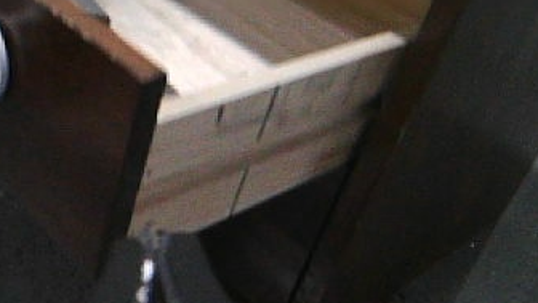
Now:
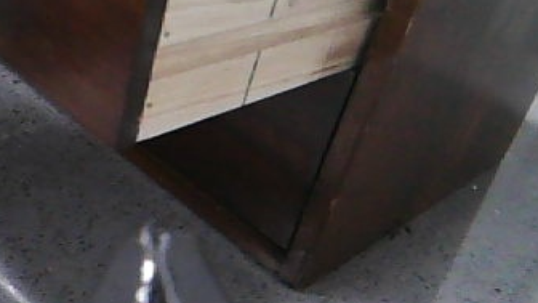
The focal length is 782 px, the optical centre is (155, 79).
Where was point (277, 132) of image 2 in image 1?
[269, 217]
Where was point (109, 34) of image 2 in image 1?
[92, 174]
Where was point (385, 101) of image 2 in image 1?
[376, 199]
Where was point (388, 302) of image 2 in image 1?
out of view
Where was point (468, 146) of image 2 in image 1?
[464, 213]
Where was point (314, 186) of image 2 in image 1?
[304, 274]
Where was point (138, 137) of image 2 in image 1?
hidden
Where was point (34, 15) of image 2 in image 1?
[21, 136]
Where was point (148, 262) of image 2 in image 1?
on the gripper
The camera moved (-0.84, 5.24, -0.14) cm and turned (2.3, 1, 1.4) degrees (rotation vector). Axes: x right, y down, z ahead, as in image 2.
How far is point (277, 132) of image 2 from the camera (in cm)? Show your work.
Same point in image 1: (269, 217)
Lens distortion: small
With the camera's turn undone = (269, 217) rotated by (-2.3, -1, -1.4) degrees = (260, 247)
Disparity in y = 247 - 132 = 115 px
Pixels from centre = 247 - 79 = 168 px
Depth = (focal length * move down - pixels from centre * move ahead) / disparity = (782 * 5.24 - 168 * (-0.14)) / 115 = (4097.68 - (-23.52)) / 115 = 4121.2 / 115 = 35.8 cm
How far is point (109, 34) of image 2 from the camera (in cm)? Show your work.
Same point in image 1: (92, 174)
Lens distortion: small
With the camera's turn undone = (92, 174) rotated by (-2.3, -1, -1.4) degrees = (81, 208)
Disparity in y = 208 - 34 = 174 px
Pixels from centre = 208 - 79 = 129 px
Depth = (focal length * move down - pixels from centre * move ahead) / disparity = (782 * 5.24 - 129 * (-0.14)) / 174 = (4097.68 - (-18.06)) / 174 = 4115.74 / 174 = 23.7 cm
